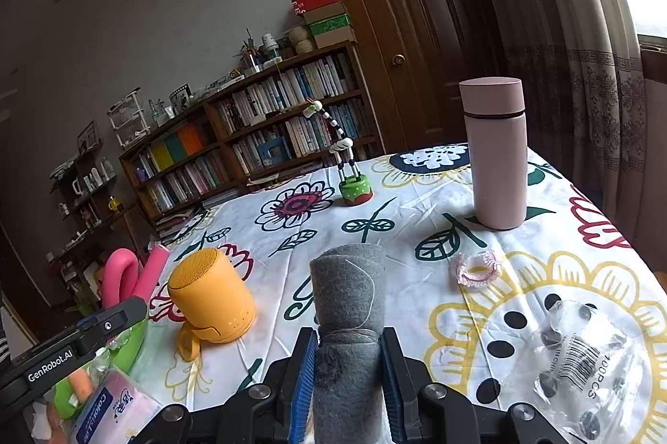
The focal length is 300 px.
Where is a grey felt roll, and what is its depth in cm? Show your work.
Pixel: (349, 275)
Endpoints: (317, 350), (380, 349)
Size in pixels = sqrt((380 - 317)^2 + (350 - 349)^2) = 63 px
Physical size ≈ 2.4 cm
Distance from the camera = focal length * physical size / size in pixels = 300 * 2.4 / 63 = 11.4 cm
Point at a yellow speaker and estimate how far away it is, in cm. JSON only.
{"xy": [217, 305], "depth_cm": 25.0}
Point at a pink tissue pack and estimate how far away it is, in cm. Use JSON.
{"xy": [118, 410], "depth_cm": 17.3}
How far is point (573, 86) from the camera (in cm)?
80.0
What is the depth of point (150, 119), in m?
1.416
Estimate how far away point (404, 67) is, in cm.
132.6
